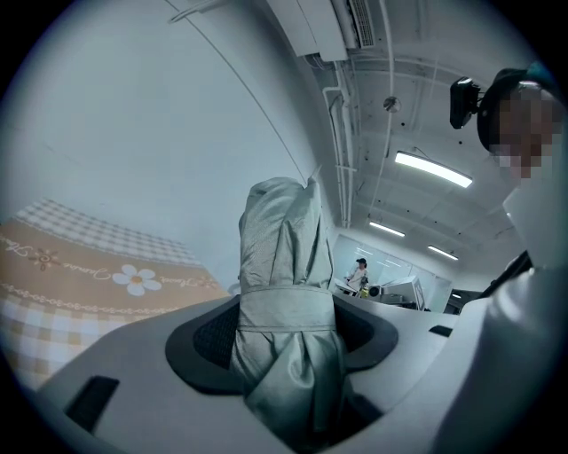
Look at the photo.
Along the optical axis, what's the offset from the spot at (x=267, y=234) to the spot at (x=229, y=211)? 1.097 meters
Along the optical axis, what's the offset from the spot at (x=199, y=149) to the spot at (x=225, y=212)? 0.393 meters
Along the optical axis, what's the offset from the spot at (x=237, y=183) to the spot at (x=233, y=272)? 0.351 meters
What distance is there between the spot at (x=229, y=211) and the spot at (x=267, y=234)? 1.216 meters
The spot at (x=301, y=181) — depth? 2.097 meters
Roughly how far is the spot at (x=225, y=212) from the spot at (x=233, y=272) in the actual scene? 0.774 meters
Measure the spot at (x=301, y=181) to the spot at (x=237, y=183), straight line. 1.221 meters
